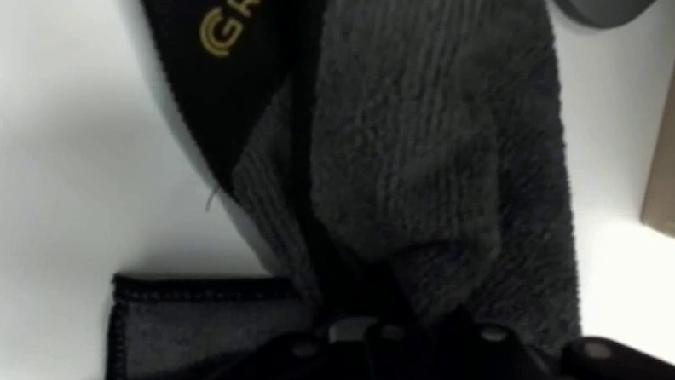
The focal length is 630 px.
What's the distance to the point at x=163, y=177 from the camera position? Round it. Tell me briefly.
Roughly 17 centimetres.

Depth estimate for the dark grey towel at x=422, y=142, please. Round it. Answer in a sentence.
The depth is 15 centimetres.

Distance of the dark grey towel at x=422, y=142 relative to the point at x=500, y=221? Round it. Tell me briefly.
Best guess: 3 centimetres.

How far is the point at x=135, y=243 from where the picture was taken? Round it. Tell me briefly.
About 17 centimetres from the camera.

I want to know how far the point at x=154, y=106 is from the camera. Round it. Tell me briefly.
Approximately 16 centimetres.

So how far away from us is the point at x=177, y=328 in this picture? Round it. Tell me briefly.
Looks like 17 centimetres.

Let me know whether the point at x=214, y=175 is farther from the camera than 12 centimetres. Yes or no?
yes

